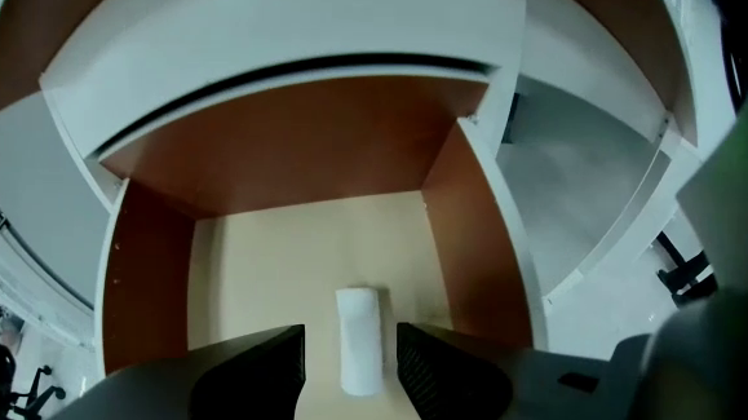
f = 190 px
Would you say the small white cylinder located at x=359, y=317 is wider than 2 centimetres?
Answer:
Yes.
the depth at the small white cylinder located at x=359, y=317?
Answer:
15.1 centimetres.
